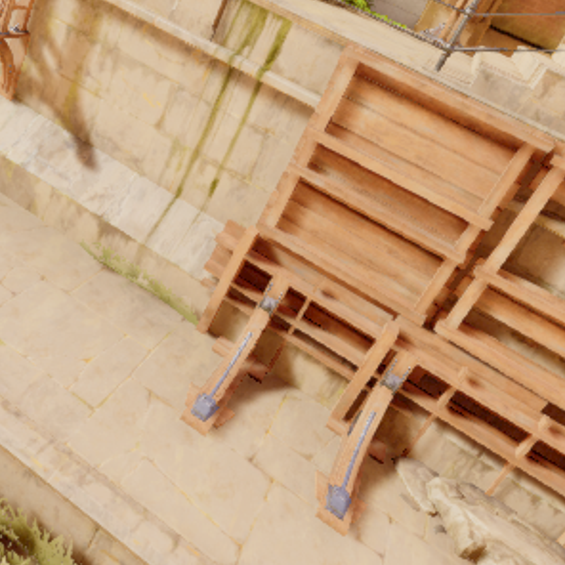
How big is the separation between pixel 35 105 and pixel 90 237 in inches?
73.6

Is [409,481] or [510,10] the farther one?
[510,10]

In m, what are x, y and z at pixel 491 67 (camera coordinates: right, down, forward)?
(2.04, -2.15, 6.10)

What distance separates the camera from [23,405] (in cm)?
521

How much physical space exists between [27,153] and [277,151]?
10.4 feet

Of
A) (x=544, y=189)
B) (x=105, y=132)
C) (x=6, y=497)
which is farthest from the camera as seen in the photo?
(x=105, y=132)

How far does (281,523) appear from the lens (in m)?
5.66

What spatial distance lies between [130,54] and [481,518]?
5.85 meters

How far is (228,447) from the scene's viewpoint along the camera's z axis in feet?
19.7

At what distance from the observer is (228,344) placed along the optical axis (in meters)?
7.10

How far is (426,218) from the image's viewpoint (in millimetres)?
6255

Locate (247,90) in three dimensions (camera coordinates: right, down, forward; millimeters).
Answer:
(-384, -2078, 6350)

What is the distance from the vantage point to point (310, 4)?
8.05m

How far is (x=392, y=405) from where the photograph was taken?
6799mm

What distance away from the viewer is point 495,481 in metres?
6.85

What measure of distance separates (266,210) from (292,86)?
1.38 metres

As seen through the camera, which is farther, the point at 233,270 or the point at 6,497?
the point at 233,270

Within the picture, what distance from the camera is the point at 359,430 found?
6.58 m

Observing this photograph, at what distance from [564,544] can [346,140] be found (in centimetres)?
431

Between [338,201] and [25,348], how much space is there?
3.41 m

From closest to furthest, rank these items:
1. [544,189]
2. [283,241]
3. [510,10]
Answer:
[544,189]
[283,241]
[510,10]

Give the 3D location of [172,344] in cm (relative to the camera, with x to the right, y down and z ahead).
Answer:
(-121, 63, 671)
